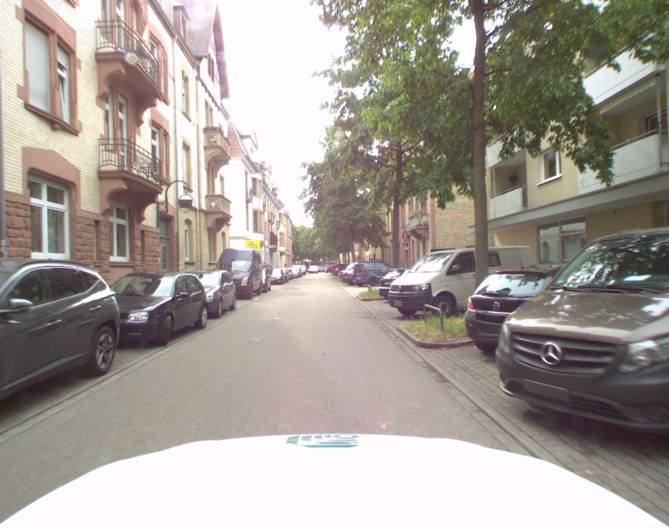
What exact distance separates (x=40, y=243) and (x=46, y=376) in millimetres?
6989

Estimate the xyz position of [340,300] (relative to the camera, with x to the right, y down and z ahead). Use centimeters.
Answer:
(19, 167, 2056)

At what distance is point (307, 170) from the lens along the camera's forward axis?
21.9m

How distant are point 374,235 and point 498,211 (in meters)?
25.2

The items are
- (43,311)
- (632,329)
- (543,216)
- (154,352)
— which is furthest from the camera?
(543,216)

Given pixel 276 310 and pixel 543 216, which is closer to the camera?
pixel 276 310

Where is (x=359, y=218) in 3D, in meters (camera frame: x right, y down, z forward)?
(2.45, -4.52, 45.35)

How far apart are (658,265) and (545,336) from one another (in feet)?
8.02

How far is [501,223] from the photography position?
67.7 feet

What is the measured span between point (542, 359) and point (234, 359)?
15.9ft

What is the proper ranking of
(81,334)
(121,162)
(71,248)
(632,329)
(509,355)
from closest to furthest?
(632,329)
(509,355)
(81,334)
(71,248)
(121,162)

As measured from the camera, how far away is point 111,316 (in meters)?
6.54

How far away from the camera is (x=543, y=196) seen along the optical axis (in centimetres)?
1960

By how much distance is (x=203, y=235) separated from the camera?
956 inches

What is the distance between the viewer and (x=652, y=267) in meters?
5.62

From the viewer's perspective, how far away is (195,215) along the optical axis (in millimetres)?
23653

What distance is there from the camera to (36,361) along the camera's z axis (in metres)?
4.93

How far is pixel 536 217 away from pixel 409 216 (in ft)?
64.8

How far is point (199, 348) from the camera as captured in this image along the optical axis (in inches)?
333

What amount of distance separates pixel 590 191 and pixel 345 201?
33661 mm

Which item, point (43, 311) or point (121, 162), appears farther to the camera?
point (121, 162)

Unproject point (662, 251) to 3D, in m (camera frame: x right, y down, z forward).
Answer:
(4.56, -0.17, 6.47)

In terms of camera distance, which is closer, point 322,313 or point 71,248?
point 71,248
